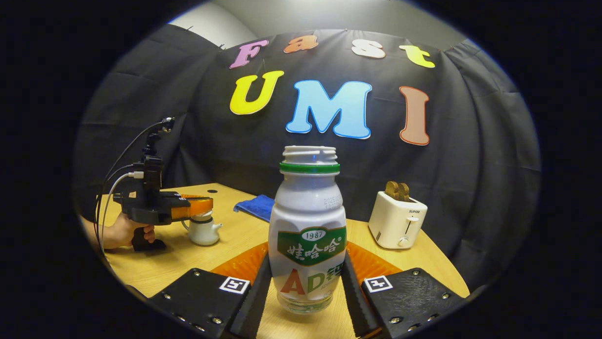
1. From the camera's point of view, is the teapot near <203, 232> or the spot at pixel <355, 109> farther away?
spot at pixel <355, 109>
2. From where this photo was taken, how far away is the spot at pixel <296, 176>? Report lengths in cm.
8.9
3. 26 centimeters — is the spot at pixel <260, 208> closer than that to the camera? (yes/no)
no
